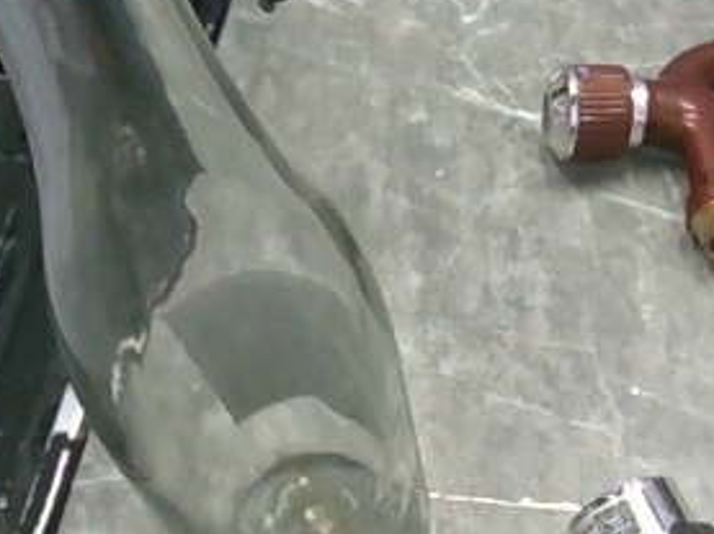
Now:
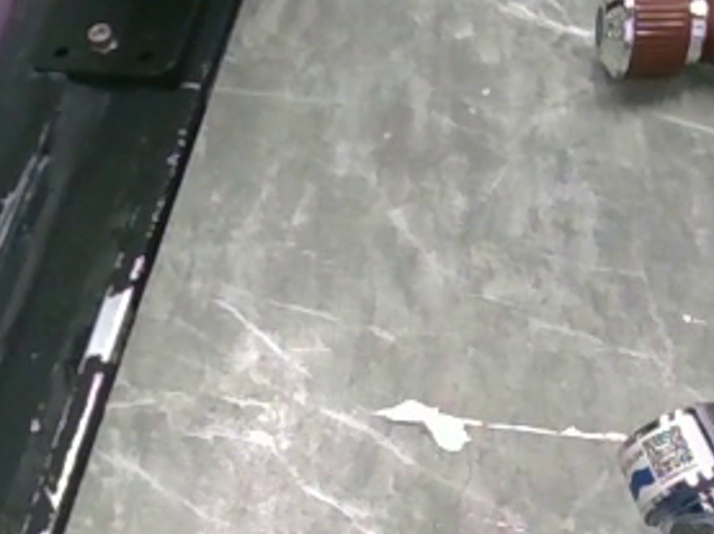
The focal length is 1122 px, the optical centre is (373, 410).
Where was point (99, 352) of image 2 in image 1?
[65, 429]
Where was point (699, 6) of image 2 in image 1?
[640, 93]
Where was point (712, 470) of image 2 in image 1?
out of view
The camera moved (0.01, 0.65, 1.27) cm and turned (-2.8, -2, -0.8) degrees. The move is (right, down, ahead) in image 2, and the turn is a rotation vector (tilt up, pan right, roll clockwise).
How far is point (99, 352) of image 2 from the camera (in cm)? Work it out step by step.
Match in image 1: (65, 429)
Lens distortion: small
With the camera's turn undone = (65, 429) rotated by (2.8, 2, 0.8) degrees = (107, 370)
Disparity in y = 370 − 352 = 18 px
Pixels from centre = 370 − 410 = -40 px
Depth = (focal length × move down − pixels from centre × move ahead) ÷ disparity = (1122 × 0.65 − (-40) × 1.27) ÷ 18 = (729.3 − (-50.8)) ÷ 18 = 780.1 ÷ 18 = 43.3 cm
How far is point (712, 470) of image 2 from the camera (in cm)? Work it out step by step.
Match in image 1: out of view, so can't triangulate
Depth ≈ 29.0 cm
